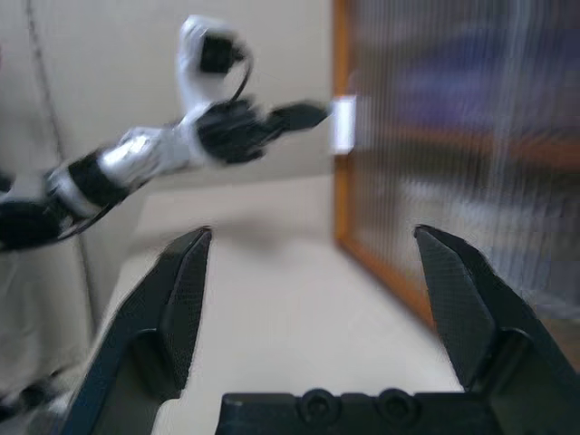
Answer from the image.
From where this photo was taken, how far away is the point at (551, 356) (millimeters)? The camera is 62 millimeters from the point at (551, 356).
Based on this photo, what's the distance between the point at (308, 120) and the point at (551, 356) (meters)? It comes to 0.324 meters.
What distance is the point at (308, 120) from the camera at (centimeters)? The camera is 36.1 centimeters from the point at (308, 120).
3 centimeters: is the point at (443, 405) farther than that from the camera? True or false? True
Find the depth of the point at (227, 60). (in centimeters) That's 34.8 centimeters.
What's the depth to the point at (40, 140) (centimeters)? I'd estimate 83.6 centimeters.
